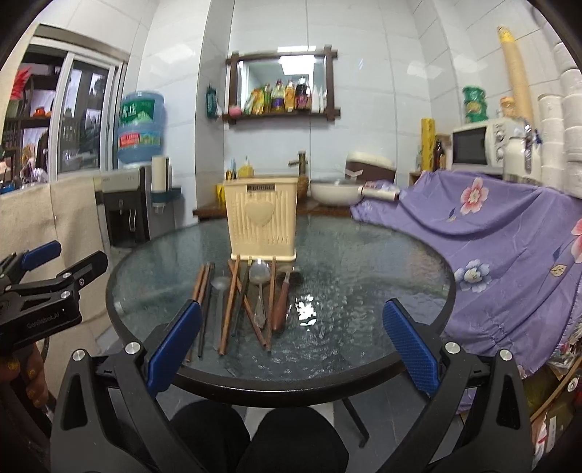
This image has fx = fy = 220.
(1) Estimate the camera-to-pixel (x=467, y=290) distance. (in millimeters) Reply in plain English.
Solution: The distance from the camera to pixel (x=467, y=290) is 526 millimeters.
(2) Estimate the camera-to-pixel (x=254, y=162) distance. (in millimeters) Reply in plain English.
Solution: The distance from the camera to pixel (x=254, y=162) is 1440 millimeters.
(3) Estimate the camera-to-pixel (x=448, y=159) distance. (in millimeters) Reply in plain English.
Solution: The distance from the camera to pixel (x=448, y=159) is 973 millimeters.
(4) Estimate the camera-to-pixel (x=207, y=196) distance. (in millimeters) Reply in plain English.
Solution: The distance from the camera to pixel (x=207, y=196) is 1250 millimeters.
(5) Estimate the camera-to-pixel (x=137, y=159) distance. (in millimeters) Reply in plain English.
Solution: The distance from the camera to pixel (x=137, y=159) is 897 millimeters.
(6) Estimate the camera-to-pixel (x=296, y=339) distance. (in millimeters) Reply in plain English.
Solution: The distance from the camera to pixel (x=296, y=339) is 229 millimeters.
